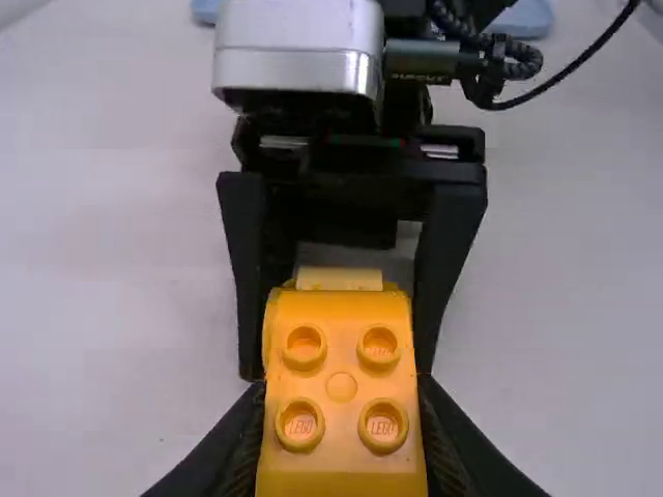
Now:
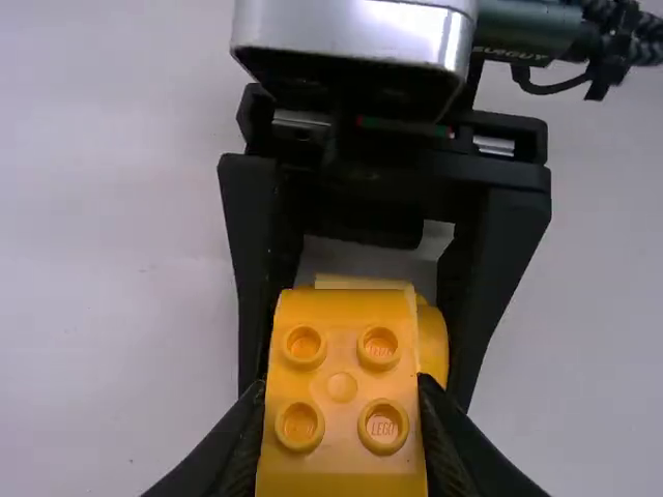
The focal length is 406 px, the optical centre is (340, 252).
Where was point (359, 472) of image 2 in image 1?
moved
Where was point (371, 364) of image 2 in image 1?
moved
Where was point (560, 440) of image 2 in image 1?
[534, 407]
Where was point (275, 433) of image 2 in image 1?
moved
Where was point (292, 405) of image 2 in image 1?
moved
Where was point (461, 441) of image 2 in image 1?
on the gripper
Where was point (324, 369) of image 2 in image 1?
moved
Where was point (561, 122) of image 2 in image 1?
[530, 135]
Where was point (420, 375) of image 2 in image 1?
on the gripper
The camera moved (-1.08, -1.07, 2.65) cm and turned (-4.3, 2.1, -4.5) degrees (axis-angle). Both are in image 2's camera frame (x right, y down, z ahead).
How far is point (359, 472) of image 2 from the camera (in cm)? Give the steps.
Same point in image 1: it moved, so can't triangulate
Depth ≈ 7.6 cm
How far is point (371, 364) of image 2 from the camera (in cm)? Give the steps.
Same point in image 1: it moved, so can't triangulate
Depth ≈ 8.5 cm
